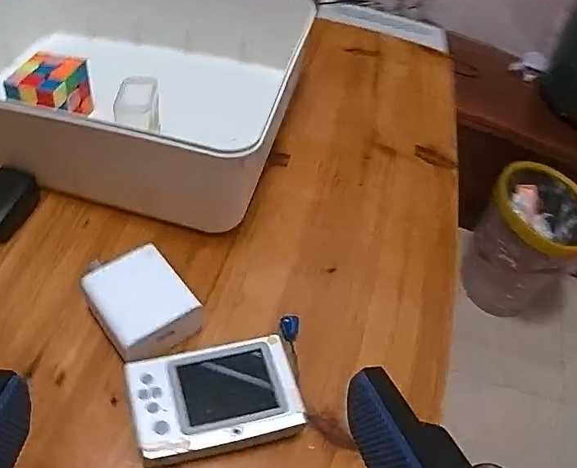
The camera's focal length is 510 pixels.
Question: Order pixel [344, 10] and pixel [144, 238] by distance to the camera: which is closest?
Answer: Pixel [144, 238].

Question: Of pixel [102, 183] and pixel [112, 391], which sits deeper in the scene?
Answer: Pixel [102, 183].

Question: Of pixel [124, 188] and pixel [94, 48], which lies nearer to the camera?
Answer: Pixel [124, 188].

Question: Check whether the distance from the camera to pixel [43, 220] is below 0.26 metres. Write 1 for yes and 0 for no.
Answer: 0

